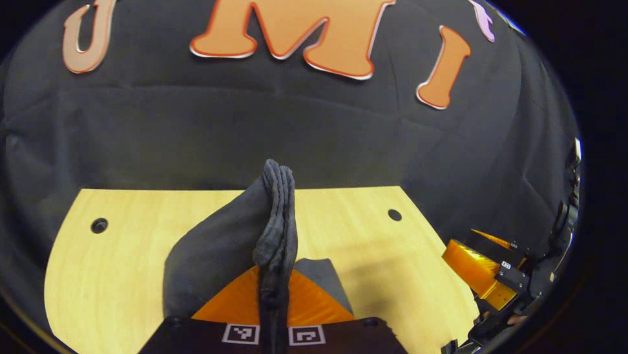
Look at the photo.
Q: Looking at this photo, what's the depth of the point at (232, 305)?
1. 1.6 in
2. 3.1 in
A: 2.
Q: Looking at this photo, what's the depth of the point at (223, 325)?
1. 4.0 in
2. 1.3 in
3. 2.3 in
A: 3.
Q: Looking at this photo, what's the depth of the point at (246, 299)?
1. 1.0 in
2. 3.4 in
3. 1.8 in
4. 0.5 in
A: 2.
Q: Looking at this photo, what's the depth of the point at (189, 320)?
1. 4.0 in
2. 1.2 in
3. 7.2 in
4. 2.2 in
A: 4.
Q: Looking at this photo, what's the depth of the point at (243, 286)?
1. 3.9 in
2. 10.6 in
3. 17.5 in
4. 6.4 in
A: 1.
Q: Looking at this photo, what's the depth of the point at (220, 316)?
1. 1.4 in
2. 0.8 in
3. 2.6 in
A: 3.
